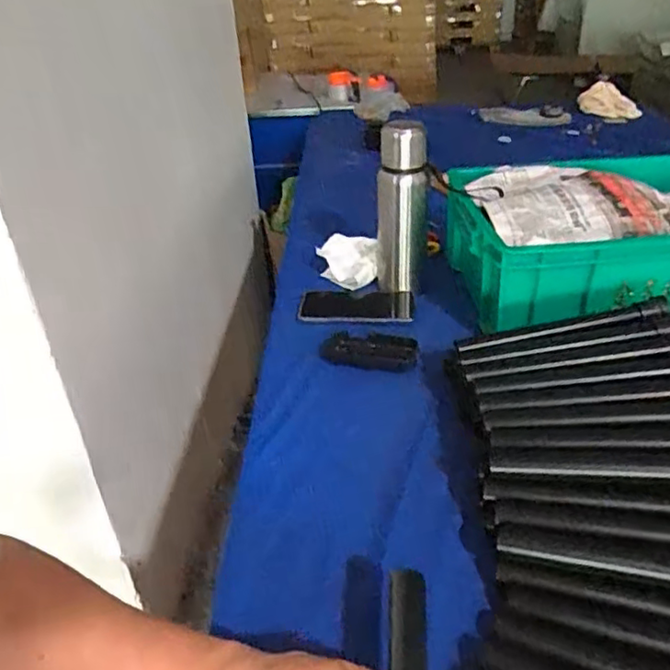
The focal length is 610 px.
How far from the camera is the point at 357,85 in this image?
5.887 feet

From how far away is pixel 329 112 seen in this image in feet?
5.941

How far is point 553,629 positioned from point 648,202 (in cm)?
57.5

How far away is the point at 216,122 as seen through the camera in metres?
1.501

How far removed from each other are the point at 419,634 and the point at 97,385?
2.321 feet

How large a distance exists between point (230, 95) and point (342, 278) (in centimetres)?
74.0

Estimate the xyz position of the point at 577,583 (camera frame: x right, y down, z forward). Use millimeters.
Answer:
(183, 187, 461)

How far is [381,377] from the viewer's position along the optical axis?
2.320ft

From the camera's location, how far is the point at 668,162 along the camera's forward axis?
90.5 cm

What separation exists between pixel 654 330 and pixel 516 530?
29.4cm

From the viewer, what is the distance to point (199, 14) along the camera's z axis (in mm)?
1117

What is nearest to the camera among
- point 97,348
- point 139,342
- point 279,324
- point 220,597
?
point 220,597

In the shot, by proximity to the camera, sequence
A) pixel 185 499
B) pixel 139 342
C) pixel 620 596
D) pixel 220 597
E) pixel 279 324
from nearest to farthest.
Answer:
pixel 620 596 → pixel 220 597 → pixel 279 324 → pixel 139 342 → pixel 185 499

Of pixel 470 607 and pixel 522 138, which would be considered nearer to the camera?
pixel 470 607

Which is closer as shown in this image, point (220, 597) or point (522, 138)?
point (220, 597)

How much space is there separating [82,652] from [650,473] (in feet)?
1.427

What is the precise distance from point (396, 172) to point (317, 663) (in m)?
0.581

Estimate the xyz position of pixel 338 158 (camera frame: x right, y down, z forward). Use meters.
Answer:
(0.009, -0.416, 1.408)

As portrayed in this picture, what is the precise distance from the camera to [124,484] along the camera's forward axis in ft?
3.488

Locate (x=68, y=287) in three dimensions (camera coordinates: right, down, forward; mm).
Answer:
(-358, -65, 826)

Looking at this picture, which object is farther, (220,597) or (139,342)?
(139,342)

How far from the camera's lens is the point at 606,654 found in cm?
42.7

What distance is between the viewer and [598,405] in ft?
1.842
